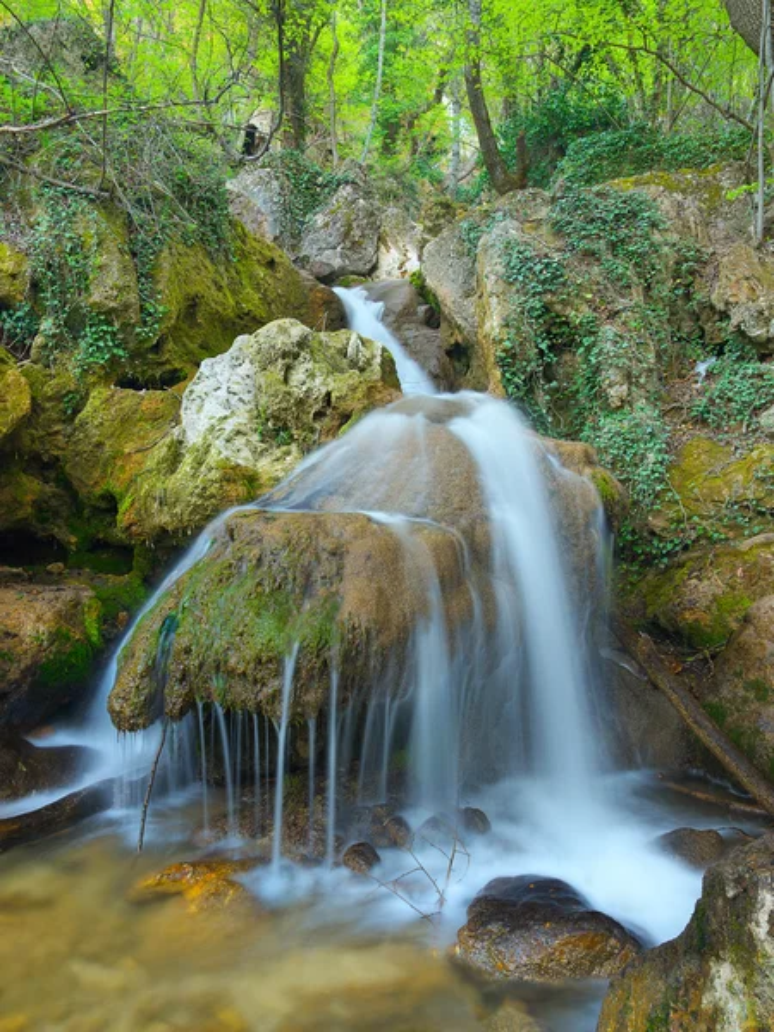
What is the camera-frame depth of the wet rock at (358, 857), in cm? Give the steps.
Edge pixels: (341, 857), (380, 857)
Actual span across the view ~ 23.5 cm
Apparent span = 380 - 341 = 39 px
Focal length ~ 630 px
Distance from the camera = focal length * actual span / apparent span = 630 * 23.5 / 39 = 379.6 cm
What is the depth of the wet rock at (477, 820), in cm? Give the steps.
Edge pixels: (460, 820), (489, 820)
Actual span across the view ~ 19.7 cm
Apparent span = 489 - 460 = 29 px
Distance from the camera = focal length * actual span / apparent span = 630 * 19.7 / 29 = 428.0 cm
